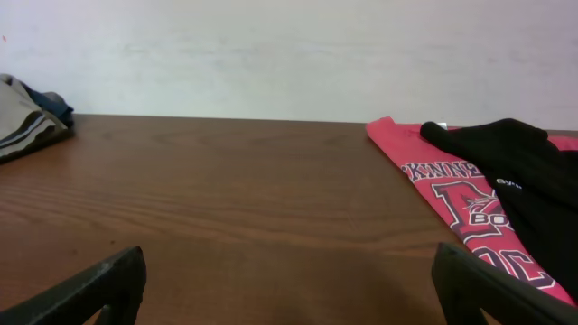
Measured along the approach axis, the fingertips are short of the red T-shirt at (446, 177) by 29.8 cm.
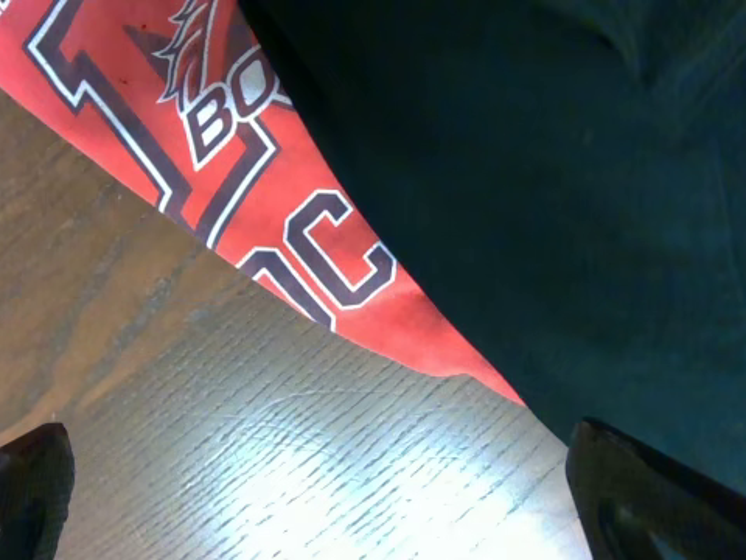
Measured along the approach axis, the fingertips are short of the black cloth at (566, 140) by 13.3 cm.
